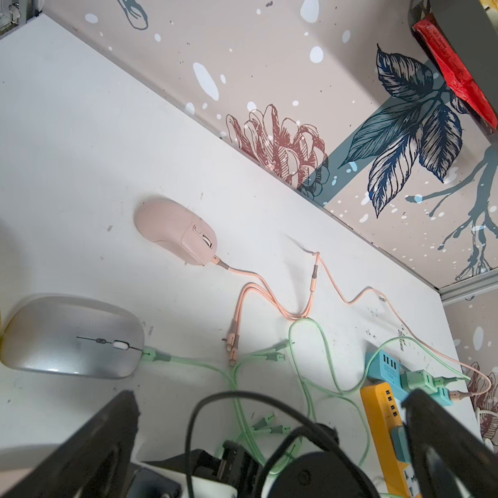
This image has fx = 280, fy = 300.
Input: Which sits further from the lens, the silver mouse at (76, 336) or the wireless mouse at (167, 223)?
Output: the wireless mouse
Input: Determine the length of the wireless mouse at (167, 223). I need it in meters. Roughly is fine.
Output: around 0.11 meters
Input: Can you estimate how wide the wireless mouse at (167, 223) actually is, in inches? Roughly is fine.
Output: around 2 inches
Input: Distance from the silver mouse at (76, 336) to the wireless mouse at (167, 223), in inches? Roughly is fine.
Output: around 6 inches
